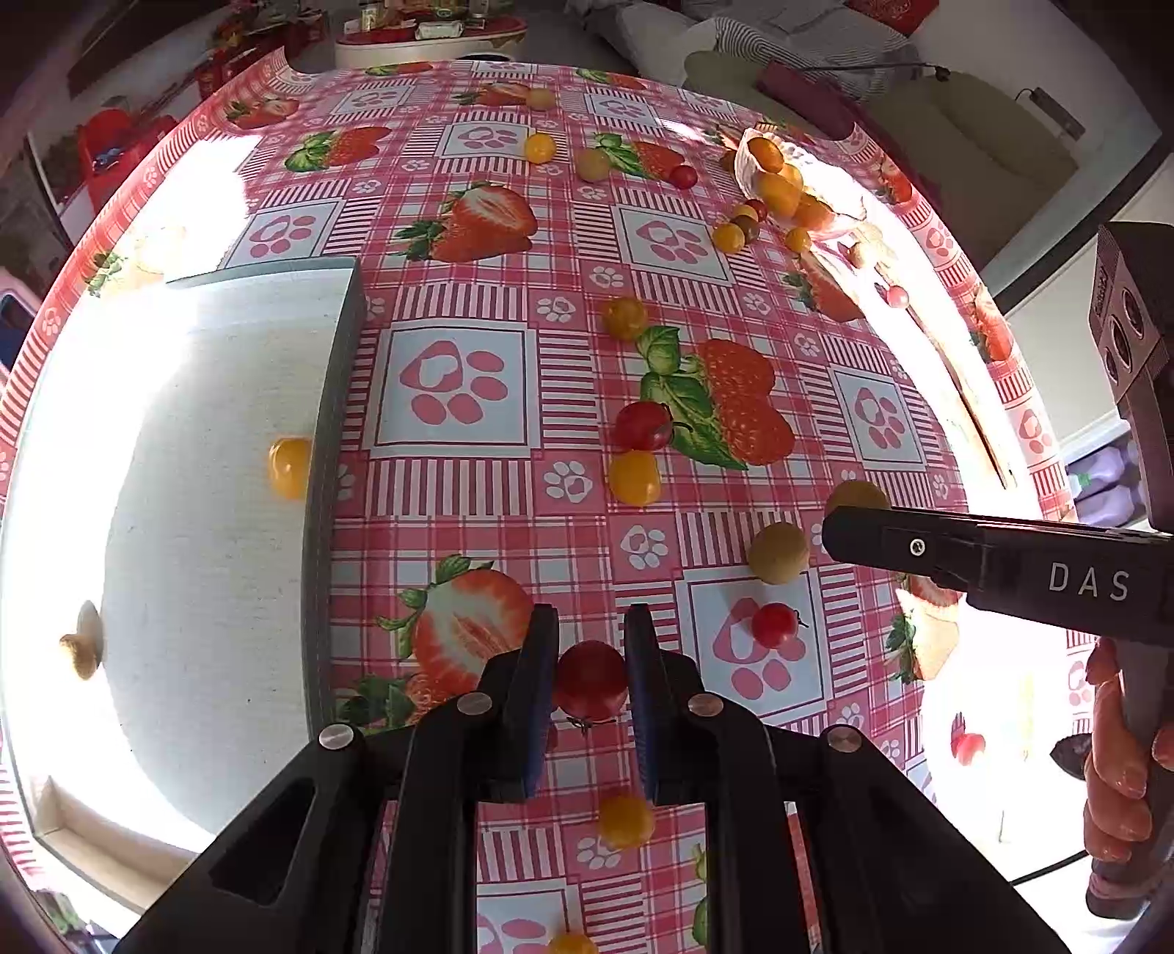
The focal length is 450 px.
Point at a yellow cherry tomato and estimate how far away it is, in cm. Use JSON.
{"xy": [633, 478], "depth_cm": 17.3}
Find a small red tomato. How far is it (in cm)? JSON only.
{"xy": [588, 674], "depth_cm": 11.2}
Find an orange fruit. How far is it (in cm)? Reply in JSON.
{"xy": [760, 147], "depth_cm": 26.4}
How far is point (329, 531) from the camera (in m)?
0.147
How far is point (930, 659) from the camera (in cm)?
19.6
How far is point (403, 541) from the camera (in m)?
0.160
